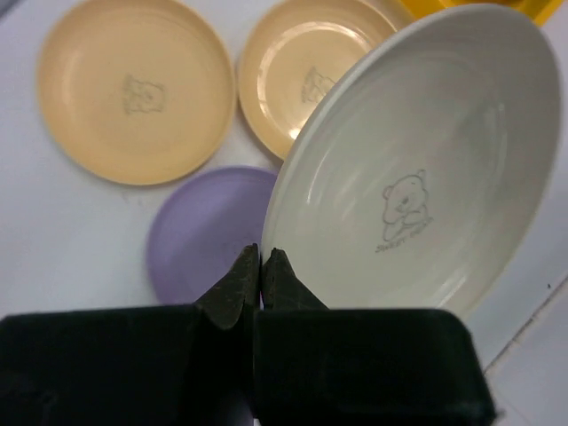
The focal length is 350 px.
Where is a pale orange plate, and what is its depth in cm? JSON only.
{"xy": [137, 90], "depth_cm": 37.6}
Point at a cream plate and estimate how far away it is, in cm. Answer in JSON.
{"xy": [413, 179], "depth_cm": 18.9}
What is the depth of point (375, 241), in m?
0.194
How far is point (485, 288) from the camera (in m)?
0.221
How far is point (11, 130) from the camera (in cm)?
36.7
